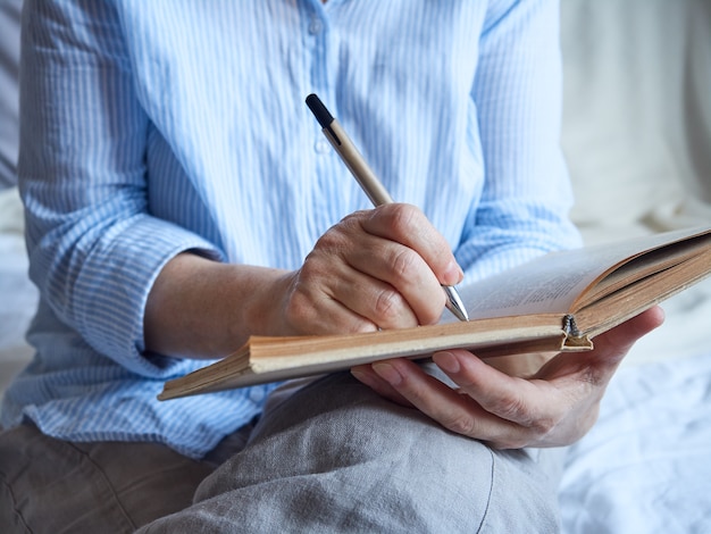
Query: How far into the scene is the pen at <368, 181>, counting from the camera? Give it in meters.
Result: 0.600 meters
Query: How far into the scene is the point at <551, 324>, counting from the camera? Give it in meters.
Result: 0.484 meters
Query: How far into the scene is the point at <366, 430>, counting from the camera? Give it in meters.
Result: 0.561 meters
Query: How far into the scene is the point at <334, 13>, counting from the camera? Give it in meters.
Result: 0.724 meters
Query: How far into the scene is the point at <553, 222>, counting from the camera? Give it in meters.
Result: 0.781 meters
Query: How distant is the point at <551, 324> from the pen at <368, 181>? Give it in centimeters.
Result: 15.0 centimeters
